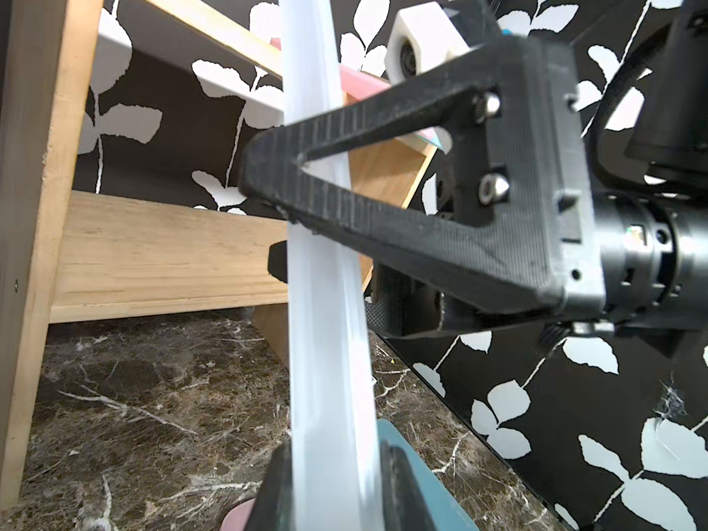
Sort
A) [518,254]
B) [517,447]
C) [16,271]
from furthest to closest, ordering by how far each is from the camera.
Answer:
[517,447] > [16,271] > [518,254]

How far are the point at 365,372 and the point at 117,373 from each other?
50.6cm

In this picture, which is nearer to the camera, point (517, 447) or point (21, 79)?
point (21, 79)

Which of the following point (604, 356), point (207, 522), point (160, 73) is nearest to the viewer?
point (207, 522)

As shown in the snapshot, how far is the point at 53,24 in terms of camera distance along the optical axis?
0.193 metres

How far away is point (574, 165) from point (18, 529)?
0.473m

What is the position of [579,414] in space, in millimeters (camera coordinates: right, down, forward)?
(448, 277, 699)

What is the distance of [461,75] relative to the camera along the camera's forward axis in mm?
91

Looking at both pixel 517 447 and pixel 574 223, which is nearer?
pixel 574 223

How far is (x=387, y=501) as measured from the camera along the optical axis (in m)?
0.083

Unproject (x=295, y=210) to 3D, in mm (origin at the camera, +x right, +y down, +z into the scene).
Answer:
(-15, -13, 86)

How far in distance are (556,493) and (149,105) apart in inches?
39.05

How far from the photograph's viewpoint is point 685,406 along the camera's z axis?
604mm

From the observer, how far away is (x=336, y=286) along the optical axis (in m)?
0.099

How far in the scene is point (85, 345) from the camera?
48.1 cm

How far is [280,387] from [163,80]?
1.567 feet

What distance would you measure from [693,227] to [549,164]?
0.088 meters

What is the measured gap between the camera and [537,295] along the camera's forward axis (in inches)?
3.14

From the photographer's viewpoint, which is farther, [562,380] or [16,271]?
[562,380]

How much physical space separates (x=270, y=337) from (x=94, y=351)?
0.275 meters

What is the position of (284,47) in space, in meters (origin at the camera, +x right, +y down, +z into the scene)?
(-0.023, -0.067, 0.113)

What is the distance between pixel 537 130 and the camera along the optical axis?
0.084 metres

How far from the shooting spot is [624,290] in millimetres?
125
